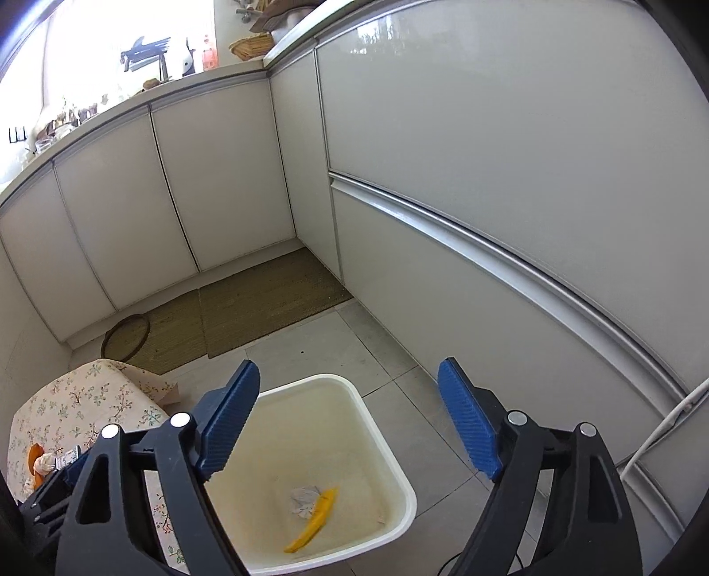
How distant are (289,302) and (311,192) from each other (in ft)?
1.157

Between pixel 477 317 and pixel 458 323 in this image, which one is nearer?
pixel 477 317

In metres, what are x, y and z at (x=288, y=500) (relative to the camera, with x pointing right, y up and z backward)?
(-0.109, -0.375, -0.380)

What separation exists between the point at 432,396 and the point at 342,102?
633 mm

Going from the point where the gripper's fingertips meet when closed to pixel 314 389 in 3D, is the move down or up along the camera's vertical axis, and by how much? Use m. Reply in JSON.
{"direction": "down", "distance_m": 0.088}

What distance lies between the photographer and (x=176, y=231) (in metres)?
0.789

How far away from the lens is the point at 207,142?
68.8cm

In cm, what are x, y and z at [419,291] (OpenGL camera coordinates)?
(11.7, 0.3, -44.3)

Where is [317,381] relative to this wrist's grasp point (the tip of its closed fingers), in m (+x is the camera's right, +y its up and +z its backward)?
(-0.041, -0.075, -0.204)

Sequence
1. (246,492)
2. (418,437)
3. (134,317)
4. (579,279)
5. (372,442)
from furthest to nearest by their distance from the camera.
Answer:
(134,317), (418,437), (246,492), (372,442), (579,279)

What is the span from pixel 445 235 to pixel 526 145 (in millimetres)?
170

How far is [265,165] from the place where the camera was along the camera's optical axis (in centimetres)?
83.3

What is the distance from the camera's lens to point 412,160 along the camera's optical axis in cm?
33.4

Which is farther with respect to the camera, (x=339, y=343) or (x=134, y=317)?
(x=134, y=317)

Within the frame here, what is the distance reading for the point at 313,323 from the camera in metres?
0.788

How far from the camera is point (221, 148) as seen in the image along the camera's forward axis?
72.5 centimetres

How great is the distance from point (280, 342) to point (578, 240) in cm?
71.6

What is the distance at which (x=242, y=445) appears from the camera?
13.34 inches

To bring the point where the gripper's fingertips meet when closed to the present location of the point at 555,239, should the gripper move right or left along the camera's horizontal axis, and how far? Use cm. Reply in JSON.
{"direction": "right", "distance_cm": 19.2}

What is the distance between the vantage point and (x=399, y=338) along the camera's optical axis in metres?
0.579

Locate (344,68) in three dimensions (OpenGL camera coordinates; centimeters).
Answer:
(-0.8, 38.9, -35.4)

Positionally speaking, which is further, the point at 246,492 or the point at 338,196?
the point at 338,196

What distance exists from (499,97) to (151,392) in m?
0.801

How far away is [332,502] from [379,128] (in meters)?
0.624

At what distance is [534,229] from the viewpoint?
0.218 m

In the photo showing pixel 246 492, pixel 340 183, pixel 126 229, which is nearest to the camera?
pixel 246 492

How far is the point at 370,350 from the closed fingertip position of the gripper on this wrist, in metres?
0.580
